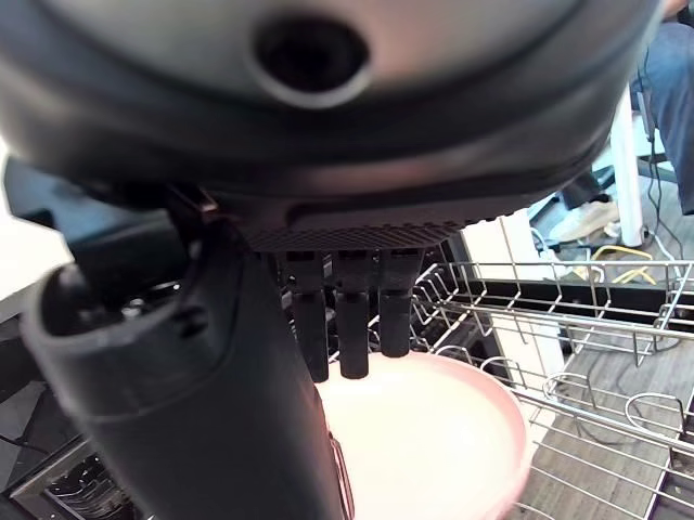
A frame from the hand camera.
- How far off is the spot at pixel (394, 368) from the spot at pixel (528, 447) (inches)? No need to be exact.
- 5 inches
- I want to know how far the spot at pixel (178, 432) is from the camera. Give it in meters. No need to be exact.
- 0.05 meters
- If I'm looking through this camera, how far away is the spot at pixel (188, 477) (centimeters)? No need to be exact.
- 6 centimeters
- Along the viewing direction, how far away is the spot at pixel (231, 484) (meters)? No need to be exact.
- 0.06 meters
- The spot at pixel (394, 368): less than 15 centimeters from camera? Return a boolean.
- false
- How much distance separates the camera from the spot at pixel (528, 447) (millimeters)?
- 217 millimeters
